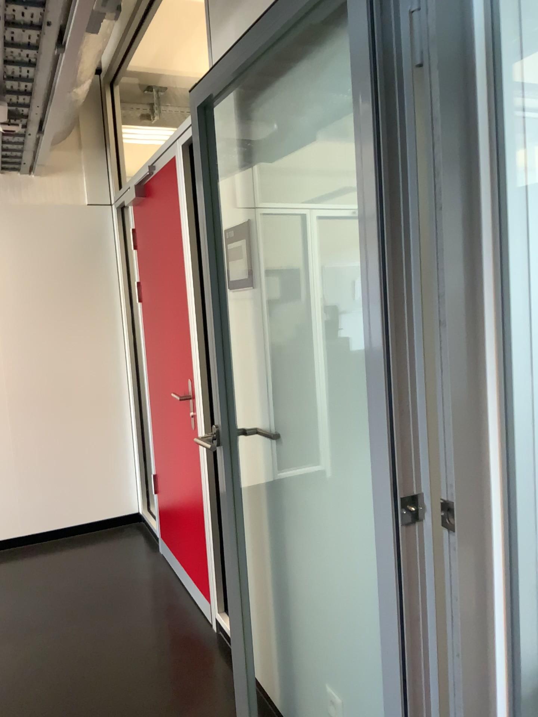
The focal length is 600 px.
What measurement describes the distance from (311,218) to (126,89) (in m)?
3.06

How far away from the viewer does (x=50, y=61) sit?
208 centimetres

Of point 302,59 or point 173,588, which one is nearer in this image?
point 302,59

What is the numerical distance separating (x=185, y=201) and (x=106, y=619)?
6.68 ft

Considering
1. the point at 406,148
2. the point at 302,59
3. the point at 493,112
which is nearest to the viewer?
the point at 493,112

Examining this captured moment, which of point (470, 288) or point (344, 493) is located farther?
point (344, 493)

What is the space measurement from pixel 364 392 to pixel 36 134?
2.18 metres

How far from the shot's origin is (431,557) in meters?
1.15

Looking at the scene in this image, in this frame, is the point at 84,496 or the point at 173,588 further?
the point at 84,496

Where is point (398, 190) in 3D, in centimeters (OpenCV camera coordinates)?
(22, -29, 105)

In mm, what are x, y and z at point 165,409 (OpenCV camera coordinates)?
(-563, 282, 3230)

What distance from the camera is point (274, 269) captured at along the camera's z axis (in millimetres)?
1732

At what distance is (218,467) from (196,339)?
40 centimetres

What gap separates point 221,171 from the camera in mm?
1932

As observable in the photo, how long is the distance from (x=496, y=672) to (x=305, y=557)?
74cm

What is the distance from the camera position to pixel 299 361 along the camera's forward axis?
165 centimetres

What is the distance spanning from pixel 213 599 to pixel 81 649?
37.0 inches

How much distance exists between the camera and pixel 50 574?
336 centimetres

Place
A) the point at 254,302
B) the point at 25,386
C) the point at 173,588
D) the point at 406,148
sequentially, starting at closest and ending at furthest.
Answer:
the point at 406,148 → the point at 254,302 → the point at 173,588 → the point at 25,386

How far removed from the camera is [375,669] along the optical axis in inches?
55.6

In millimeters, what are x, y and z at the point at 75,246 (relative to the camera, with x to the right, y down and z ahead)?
(-1248, -706, 3861)

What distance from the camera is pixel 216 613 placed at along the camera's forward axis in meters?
1.98

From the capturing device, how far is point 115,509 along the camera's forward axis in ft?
13.3
